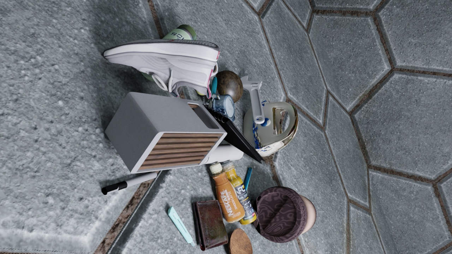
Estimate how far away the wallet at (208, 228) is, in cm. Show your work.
Edges: (207, 200), (214, 247)
Physical span across the line of sight ≈ 12.3 cm
Span in the image = √((214 − 207)² + (247 − 200)²) = 48 px
Focal length ≈ 320 px
Distance from the camera = focal length × physical span / span in the image = 320 × 12.3 / 48 = 82.0 cm
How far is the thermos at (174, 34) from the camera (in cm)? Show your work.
Edges: (142, 75), (191, 27)
Physical span across the line of sight ≈ 18.9 cm
Span in the image = √((191 − 142)² + (75 − 27)²) = 69 px
Distance from the camera = focal length × physical span / span in the image = 320 × 18.9 / 69 = 87.7 cm
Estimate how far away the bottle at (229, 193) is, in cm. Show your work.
Edges: (212, 164), (237, 221)
Physical span across the line of sight ≈ 17.5 cm
Span in the image = √((237 − 212)² + (221 − 164)²) = 62 px
Distance from the camera = focal length × physical span / span in the image = 320 × 17.5 / 62 = 90.3 cm
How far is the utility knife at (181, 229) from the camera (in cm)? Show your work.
Edges: (169, 208), (194, 246)
Physical span across the line of sight ≈ 10.8 cm
Span in the image = √((194 − 169)² + (246 − 208)²) = 45 px
Distance from the camera = focal length × physical span / span in the image = 320 × 10.8 / 45 = 76.8 cm
